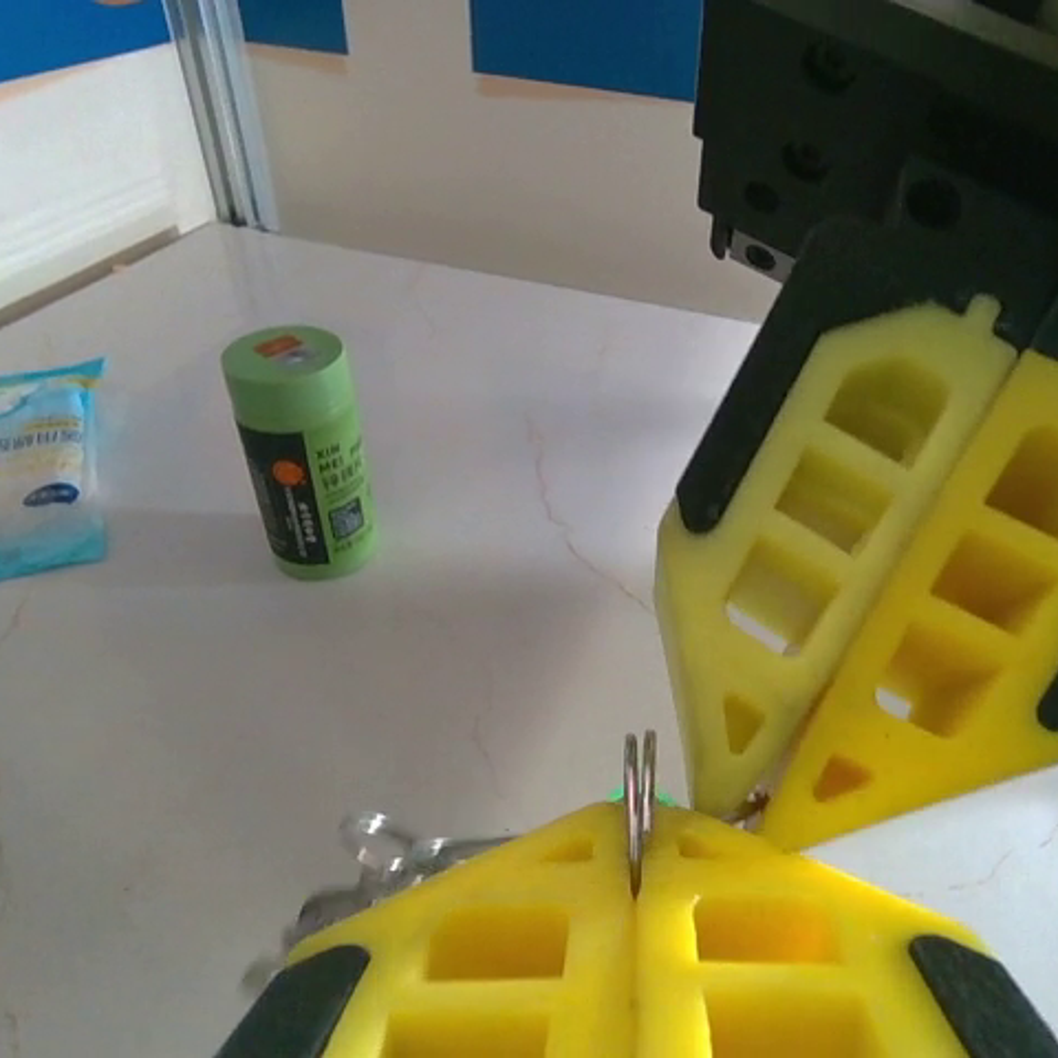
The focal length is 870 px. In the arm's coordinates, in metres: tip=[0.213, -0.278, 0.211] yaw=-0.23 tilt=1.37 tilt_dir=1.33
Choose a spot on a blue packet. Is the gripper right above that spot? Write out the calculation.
Blue packet: pixel (9, 508)
Where the gripper would land: below the picture
Offset right in the picture ≈ -0.297 m
Offset up in the picture ≈ 0.284 m
Picture right, in the arm's axes = (cos(yaw), sin(yaw)) = (cos(-0.23), sin(-0.23)) = (0.974, -0.228)
Picture up, in the arm's axes = (-sin(yaw), cos(yaw)) = (0.228, 0.974)
Move = offset right × picture right + offset up × picture up = -0.297 × (0.974, -0.228) + 0.284 × (0.228, 0.974) = (-0.225, 0.344) m
New position = tip + move = (0.213, -0.278) + (-0.225, 0.344) = (-0.012, 0.066) m
Distance to move = √((-0.225)² + 0.344²) = 0.411 m
Lined up (within 0.02 m)? 0.411 ≥ 0.02, so no
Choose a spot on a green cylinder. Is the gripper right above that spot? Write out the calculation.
Green cylinder: pixel (287, 375)
Where the gripper would land: below the picture
Offset right in the picture ≈ -0.135 m
Offset up in the picture ≈ 0.256 m
Picture right, in the arm's axes = (cos(yaw), sin(yaw)) = (cos(-0.23), sin(-0.23)) = (0.974, -0.228)
Picture up, in the arm's axes = (-sin(yaw), cos(yaw)) = (0.228, 0.974)
Move = offset right × picture right + offset up × picture up = -0.135 × (0.974, -0.228) + 0.256 × (0.228, 0.974) = (-0.073, 0.280) m
New position = tip + move = (0.213, -0.278) + (-0.073, 0.280) = (0.140, 0.002) m
Distance to move = √((-0.073)² + 0.280²) = 0.289 m
Lined up (within 0.02 m)? 0.289 ≥ 0.02, so no
